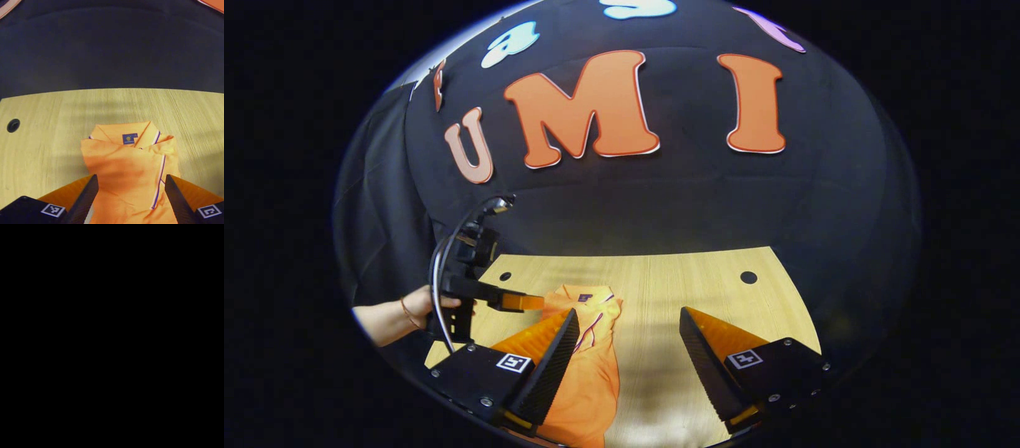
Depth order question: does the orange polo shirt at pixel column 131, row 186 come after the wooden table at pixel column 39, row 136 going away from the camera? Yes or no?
No.
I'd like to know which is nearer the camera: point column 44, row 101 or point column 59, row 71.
point column 59, row 71
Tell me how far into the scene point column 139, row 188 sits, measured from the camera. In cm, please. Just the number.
24.3
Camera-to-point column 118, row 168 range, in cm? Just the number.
28.0
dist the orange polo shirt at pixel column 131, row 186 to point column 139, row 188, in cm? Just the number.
1.7
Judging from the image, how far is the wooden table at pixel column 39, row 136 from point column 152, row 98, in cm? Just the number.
38.8
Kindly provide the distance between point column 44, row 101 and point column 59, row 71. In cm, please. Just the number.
13.9
